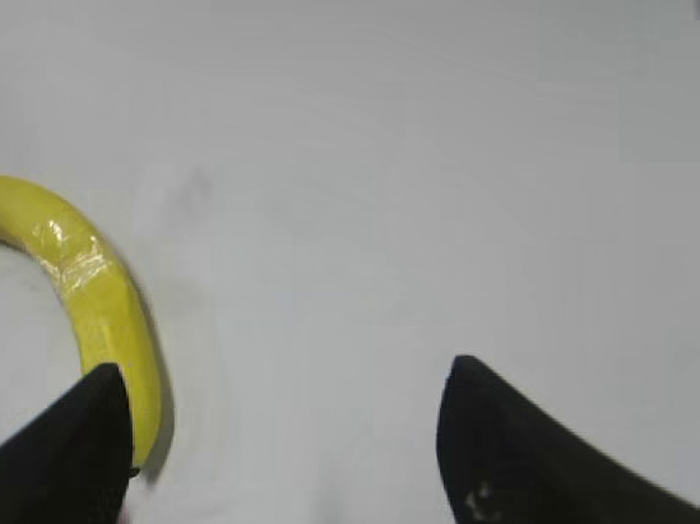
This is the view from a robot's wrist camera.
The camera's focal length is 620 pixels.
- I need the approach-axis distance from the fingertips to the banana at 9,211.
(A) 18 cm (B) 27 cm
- A
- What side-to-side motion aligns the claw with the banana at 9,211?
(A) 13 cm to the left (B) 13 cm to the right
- A
